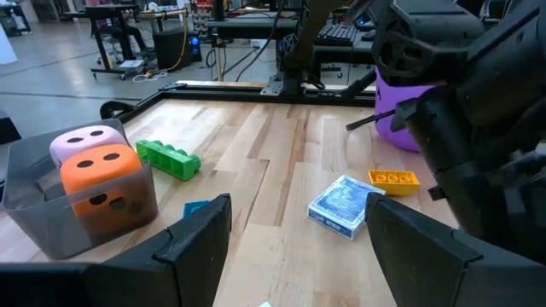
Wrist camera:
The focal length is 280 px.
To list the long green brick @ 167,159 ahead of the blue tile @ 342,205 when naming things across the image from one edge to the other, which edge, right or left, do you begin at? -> left
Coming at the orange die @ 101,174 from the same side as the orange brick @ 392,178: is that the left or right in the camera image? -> right
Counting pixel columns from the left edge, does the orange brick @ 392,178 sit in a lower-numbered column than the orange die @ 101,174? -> no
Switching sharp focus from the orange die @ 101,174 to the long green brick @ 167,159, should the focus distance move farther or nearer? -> farther
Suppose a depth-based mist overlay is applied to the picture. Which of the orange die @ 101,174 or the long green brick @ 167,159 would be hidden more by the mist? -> the long green brick
